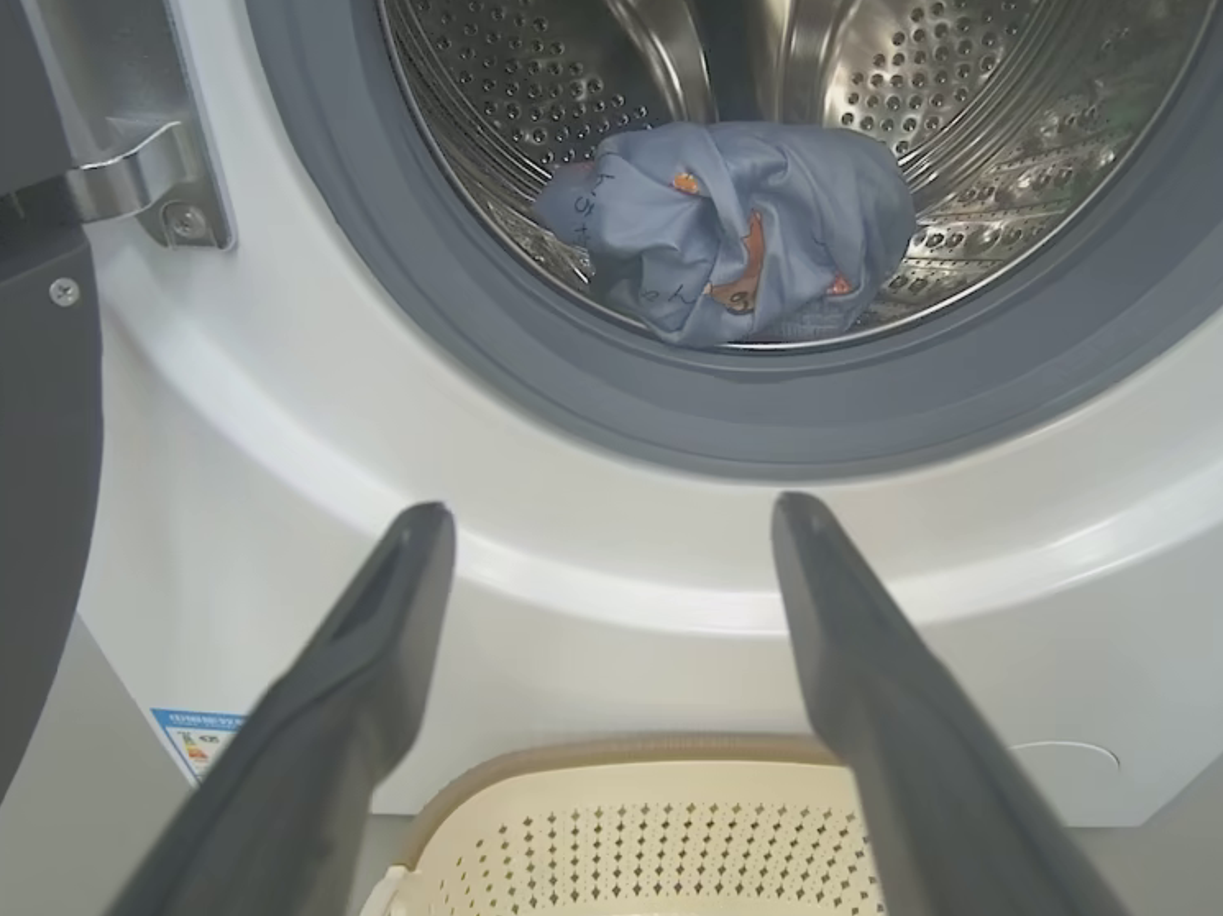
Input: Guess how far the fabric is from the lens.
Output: Its depth is about 12.3 inches.
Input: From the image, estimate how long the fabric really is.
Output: Maybe 6.2 inches.
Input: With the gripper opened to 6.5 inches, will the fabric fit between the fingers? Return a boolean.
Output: true
